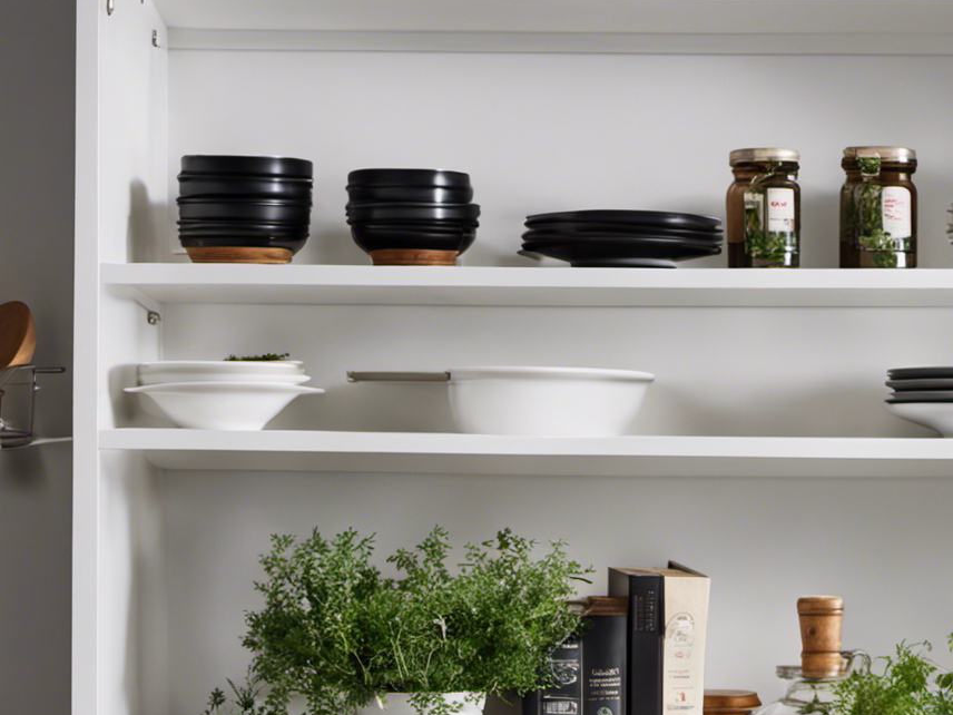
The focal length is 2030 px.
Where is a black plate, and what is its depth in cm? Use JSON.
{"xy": [627, 217], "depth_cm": 206.0}
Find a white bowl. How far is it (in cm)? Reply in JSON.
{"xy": [547, 401], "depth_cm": 202.5}
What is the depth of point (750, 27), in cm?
217.5
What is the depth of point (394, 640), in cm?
200.4
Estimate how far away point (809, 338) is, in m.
2.247
